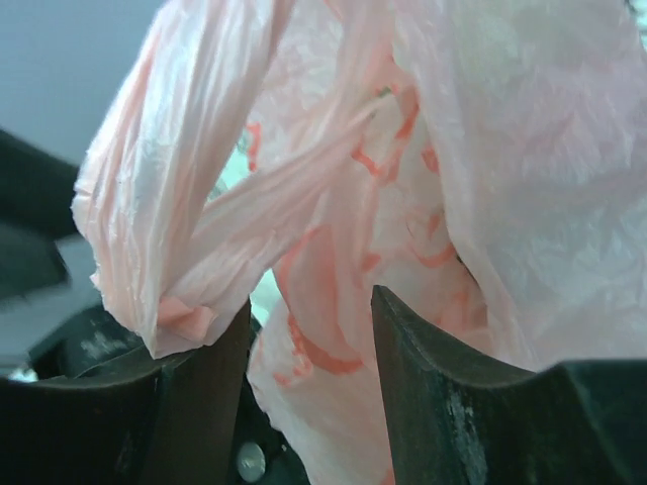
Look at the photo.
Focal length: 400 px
Relative to the camera, the spot at pixel (60, 137) sits at a depth of 45 centimeters.
Seen from the camera, the spot at pixel (70, 337) lies at a depth of 28 centimeters.
The distance from the camera to the spot at pixel (24, 142) is 16 centimeters.
From the lens, the spot at pixel (109, 84) is about 45 centimeters away.
From the lens, the spot at pixel (74, 369) is about 27 centimeters away.
In this image, the depth of the spot at pixel (95, 57) is roughly 42 centimeters.
From the spot at pixel (74, 369) to the spot at pixel (42, 201) it is 15 centimeters.
The camera is separated from the spot at pixel (42, 201) by 17 centimeters.
